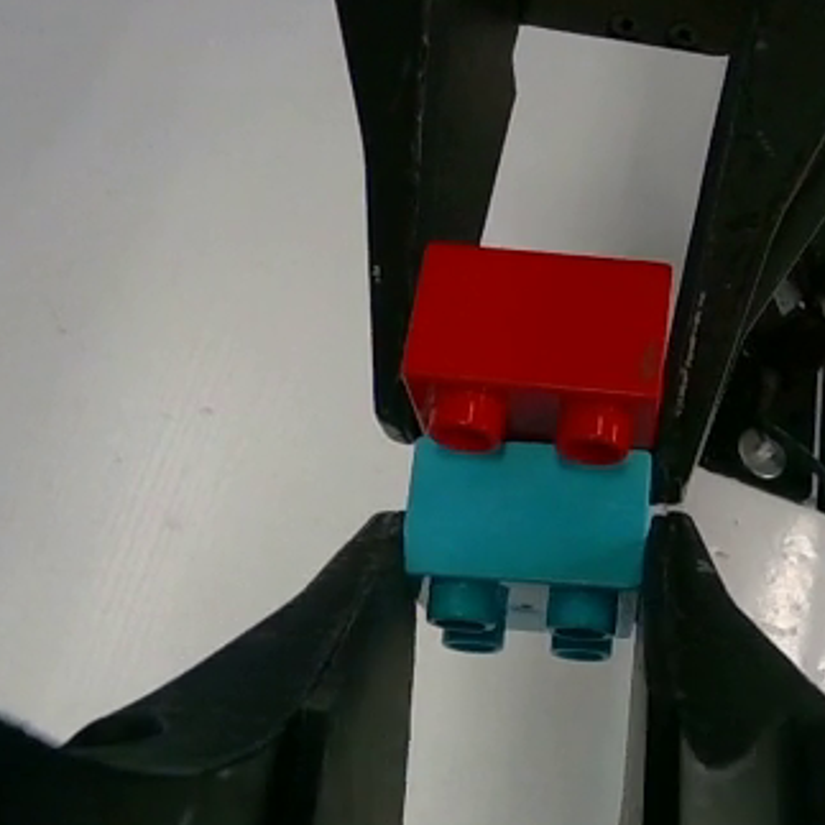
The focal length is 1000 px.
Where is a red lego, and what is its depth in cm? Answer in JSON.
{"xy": [532, 338], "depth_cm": 12.0}
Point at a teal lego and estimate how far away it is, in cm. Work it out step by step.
Position in the image: (529, 537)
Opposite edges: (404, 539), (641, 559)
Apparent size = √((641 − 404)² + (559 − 539)²) = 238 px
Real size ≈ 2.9 cm
Depth = focal length × real size ÷ apparent size = 1000 × 2.9 ÷ 238 = 12.2 cm
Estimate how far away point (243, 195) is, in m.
0.481
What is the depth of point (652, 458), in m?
0.134
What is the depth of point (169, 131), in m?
0.479
